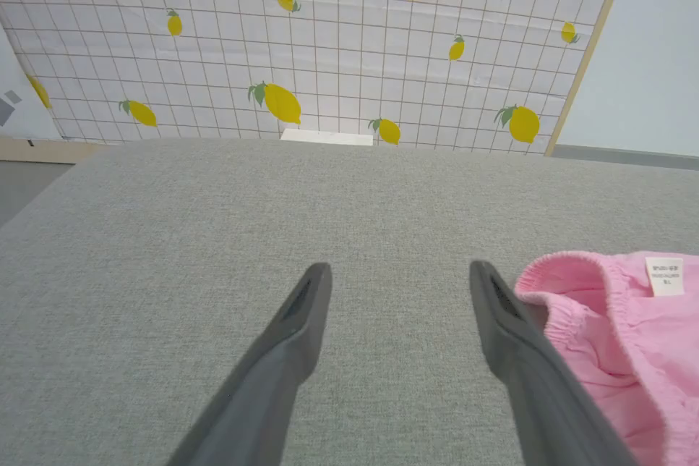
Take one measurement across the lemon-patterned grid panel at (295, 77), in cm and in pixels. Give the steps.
Real size ≈ 113.9 cm
Edge pixels: (35, 77), (575, 77)
Apparent size = 575 − 35 = 540 px
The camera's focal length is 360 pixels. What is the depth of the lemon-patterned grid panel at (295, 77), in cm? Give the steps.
Distance from the camera = focal length × real size / apparent size = 360 × 113.9 / 540 = 75.9 cm
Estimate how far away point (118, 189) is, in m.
0.291
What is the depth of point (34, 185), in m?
0.799
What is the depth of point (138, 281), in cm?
21.8
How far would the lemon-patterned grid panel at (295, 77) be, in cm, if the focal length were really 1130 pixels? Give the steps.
Distance from the camera = focal length × real size / apparent size = 1130 × 113.9 / 540 = 238.3 cm
